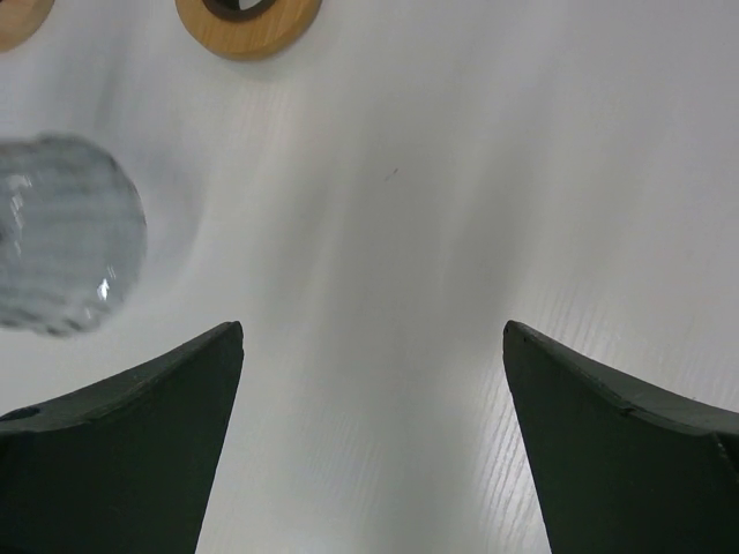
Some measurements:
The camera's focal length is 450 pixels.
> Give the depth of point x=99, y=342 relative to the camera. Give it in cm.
About 33.0 centimeters
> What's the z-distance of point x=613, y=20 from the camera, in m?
About 0.254 meters
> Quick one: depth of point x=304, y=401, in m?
About 0.293 meters
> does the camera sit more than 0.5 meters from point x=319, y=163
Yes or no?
No
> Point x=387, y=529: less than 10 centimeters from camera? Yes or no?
No
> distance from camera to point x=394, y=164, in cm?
About 28.2 centimeters
